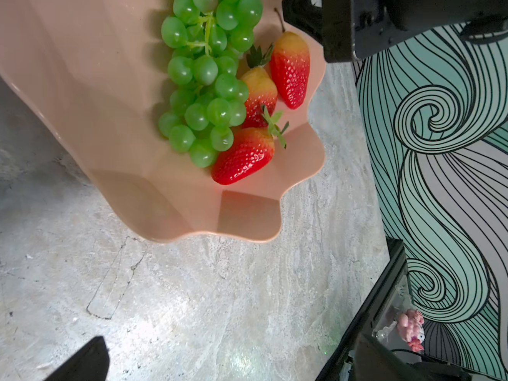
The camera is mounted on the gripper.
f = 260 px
left or right of the jaws: the red strawberry at [290, 59] Right!
Say how far the tool tip is from the bowl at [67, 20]. Estimated at 0.177m.
in the cam frame, jaws up or down toward the red strawberry at [290, 59] Up, in its own frame.
Distance from the jaw tips to the red strawberry at [290, 59] along the approach axis? Something like 0.186m.
